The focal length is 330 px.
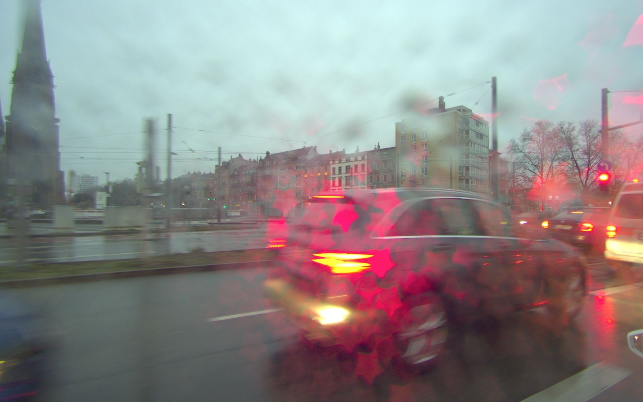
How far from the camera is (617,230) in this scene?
25.6 ft

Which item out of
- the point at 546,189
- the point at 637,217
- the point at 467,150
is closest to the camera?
the point at 637,217

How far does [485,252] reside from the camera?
3551mm

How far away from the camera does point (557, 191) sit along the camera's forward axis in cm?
1775

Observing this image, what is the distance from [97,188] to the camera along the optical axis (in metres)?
50.0

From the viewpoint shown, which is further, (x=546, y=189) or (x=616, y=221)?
(x=546, y=189)

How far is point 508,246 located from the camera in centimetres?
371

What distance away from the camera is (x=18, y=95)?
6.55 metres

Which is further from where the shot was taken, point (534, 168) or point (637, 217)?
point (534, 168)

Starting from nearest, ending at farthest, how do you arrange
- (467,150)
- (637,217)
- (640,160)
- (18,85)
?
(18,85), (637,217), (640,160), (467,150)

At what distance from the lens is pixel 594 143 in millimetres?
16626

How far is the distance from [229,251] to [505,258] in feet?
22.4

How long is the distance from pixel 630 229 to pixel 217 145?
31109mm

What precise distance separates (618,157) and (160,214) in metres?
23.5

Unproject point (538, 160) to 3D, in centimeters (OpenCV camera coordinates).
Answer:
(1173, -226, 1803)

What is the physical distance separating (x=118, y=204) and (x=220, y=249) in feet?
36.9

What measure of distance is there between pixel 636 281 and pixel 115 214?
69.2 feet

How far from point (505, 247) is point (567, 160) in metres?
17.7

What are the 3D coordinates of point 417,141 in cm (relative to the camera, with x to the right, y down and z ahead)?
(2257, -1433, 7948)

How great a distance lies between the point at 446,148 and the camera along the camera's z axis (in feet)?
244

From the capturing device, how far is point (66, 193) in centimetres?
2028

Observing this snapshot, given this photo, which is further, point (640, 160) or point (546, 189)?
point (546, 189)

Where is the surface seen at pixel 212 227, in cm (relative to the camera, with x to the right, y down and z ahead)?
(-660, 135, 1958)
